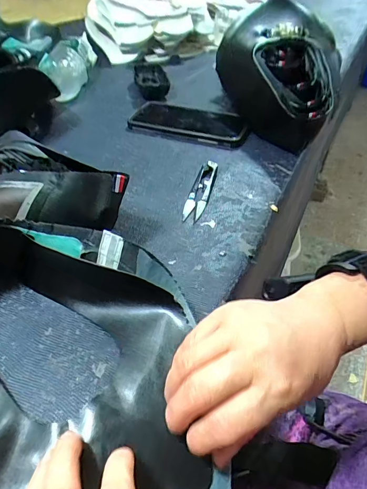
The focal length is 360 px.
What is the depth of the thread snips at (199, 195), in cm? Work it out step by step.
Edge pixels: (212, 161), (183, 222)
Physical span across the view ≈ 7.3 cm
Apparent span = √((212 − 183)² + (222 − 161)²) = 68 px
Depth = focal length × physical span ÷ apparent span = 360 × 7.3 ÷ 68 = 38.6 cm
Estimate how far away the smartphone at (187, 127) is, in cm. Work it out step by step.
Edge pixels: (134, 113), (248, 134)
Physical span across the view ≈ 16.4 cm
Apparent span = √((248 − 134)² + (134 − 113)²) = 116 px
Depth = focal length × physical span ÷ apparent span = 360 × 16.4 ÷ 116 = 50.9 cm
